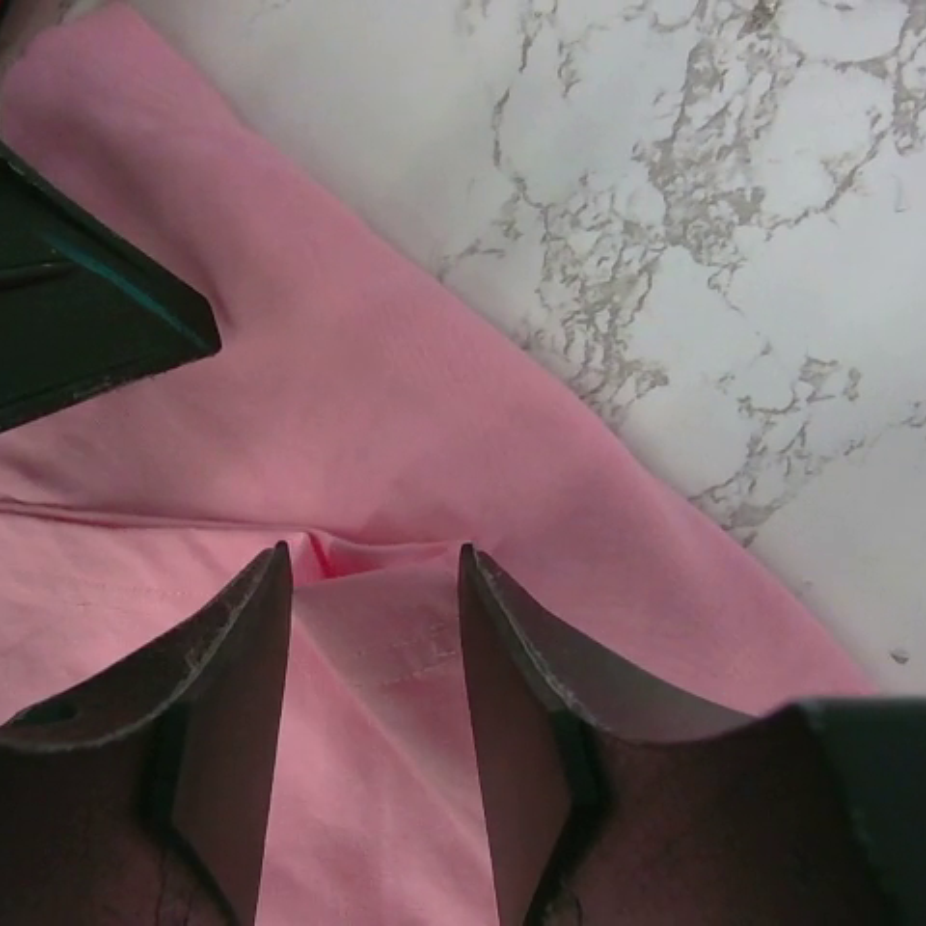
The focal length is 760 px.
Along the gripper's pointing direction, would the pink cloth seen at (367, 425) lie beyond a 2 centimetres advance?
Answer: Yes
